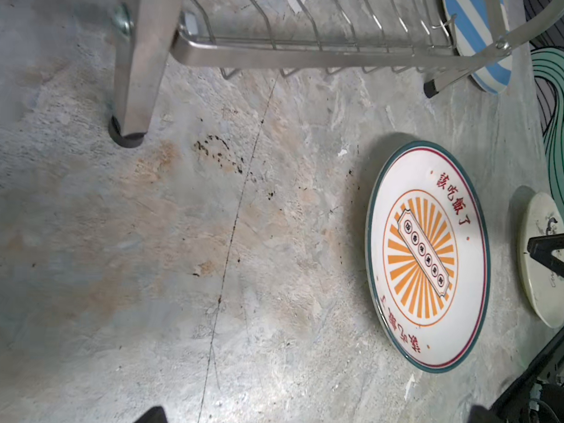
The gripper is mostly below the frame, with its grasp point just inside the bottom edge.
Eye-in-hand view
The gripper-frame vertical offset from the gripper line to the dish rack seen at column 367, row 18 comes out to 13.3 centimetres up.
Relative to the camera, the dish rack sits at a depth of 28.8 centimetres.
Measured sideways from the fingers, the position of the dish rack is 5.1 centimetres right.
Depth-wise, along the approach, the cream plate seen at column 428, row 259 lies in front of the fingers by 21.0 centimetres.
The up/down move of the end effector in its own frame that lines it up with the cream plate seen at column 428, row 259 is 6.7 centimetres down.
